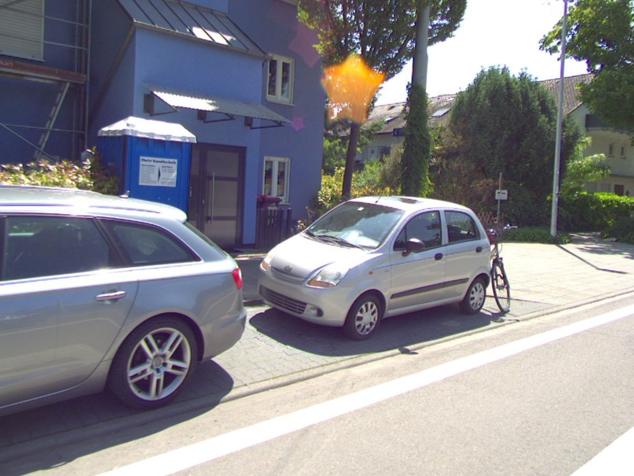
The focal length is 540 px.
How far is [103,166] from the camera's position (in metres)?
8.06

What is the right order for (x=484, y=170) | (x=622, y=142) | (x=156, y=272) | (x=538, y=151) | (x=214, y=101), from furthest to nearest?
(x=622, y=142) → (x=484, y=170) → (x=538, y=151) → (x=214, y=101) → (x=156, y=272)

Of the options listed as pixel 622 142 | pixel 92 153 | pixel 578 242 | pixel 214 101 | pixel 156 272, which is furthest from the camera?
pixel 622 142

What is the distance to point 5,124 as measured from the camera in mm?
9073

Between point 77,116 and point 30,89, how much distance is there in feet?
3.40

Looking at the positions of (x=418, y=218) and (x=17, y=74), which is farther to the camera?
(x=17, y=74)

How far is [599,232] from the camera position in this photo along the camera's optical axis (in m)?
24.0

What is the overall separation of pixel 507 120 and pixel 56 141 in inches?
656

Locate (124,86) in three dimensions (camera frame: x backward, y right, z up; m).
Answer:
(-9.53, -3.56, 2.68)

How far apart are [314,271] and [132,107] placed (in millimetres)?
5331

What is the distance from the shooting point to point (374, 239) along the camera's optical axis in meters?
6.48

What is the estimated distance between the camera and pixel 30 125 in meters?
10.3

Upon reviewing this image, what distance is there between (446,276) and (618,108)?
19.6 metres

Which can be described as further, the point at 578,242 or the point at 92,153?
the point at 578,242

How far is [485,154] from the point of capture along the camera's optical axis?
21636mm

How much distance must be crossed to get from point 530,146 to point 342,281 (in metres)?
17.4

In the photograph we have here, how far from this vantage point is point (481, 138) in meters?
21.9

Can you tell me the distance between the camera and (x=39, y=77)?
10071 mm

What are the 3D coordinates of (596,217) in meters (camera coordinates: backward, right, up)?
(-26.48, 13.14, 0.98)

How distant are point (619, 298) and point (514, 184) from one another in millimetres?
12160

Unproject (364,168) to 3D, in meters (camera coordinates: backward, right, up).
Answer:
(-27.50, 2.38, 3.44)

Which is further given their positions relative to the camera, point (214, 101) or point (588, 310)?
point (214, 101)

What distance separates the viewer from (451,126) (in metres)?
23.8
